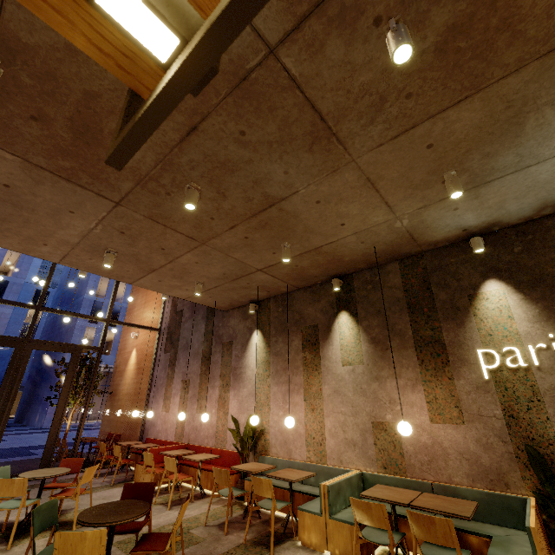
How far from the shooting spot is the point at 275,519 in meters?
4.97

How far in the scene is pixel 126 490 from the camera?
4008mm

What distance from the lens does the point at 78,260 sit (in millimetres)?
5719

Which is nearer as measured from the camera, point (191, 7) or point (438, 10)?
point (191, 7)

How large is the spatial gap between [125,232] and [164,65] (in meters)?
5.04

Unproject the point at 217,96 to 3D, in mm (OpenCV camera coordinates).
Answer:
(-575, -1724, 2646)

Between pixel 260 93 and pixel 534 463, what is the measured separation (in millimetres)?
5430

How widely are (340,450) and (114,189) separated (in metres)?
5.88

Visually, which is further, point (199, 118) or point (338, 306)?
point (338, 306)

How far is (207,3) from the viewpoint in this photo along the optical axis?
47 cm

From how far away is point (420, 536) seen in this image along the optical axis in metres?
2.96

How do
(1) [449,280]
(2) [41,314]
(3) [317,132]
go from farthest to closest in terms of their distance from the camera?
(2) [41,314] → (1) [449,280] → (3) [317,132]

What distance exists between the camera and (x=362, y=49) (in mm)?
2295

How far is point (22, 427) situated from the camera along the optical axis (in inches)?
1098

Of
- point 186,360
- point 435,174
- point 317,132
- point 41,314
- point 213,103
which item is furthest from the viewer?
point 41,314

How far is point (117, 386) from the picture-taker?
12.4 m

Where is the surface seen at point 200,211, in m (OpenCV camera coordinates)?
(-1.17, -1.01, 4.24)

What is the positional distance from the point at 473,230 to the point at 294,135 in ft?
12.1

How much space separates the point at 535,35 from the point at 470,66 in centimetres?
44

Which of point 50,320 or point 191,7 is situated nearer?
point 191,7

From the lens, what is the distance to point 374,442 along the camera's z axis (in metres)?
4.99

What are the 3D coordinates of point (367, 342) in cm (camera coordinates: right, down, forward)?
(182, 131, 564)

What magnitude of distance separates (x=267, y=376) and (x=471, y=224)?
17.8 feet
